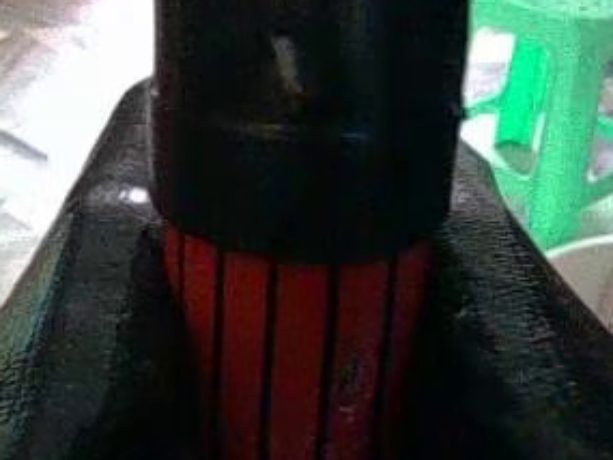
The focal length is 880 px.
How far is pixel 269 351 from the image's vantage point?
0.210 feet

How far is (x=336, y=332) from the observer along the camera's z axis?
2.50 inches

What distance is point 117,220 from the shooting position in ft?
0.22

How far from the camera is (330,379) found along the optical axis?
0.07 meters

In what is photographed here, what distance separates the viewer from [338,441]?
0.07m

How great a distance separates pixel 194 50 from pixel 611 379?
1.41 inches

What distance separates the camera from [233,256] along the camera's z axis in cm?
6.2

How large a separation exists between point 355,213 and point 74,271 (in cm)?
2.1

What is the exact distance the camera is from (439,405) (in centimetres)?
6.5

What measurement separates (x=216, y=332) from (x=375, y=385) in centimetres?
1.2

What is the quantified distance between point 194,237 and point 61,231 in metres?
0.01

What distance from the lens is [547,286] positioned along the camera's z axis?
0.07m

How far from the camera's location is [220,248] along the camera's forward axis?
0.06 m

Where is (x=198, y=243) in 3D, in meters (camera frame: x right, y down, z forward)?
(-0.008, 0.001, 0.063)

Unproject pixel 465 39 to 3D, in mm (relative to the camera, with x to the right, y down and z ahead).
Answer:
(11, -14, 63)

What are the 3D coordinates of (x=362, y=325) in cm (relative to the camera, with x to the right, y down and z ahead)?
(0.4, 0.7, 6.4)

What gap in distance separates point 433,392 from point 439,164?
0.02 m
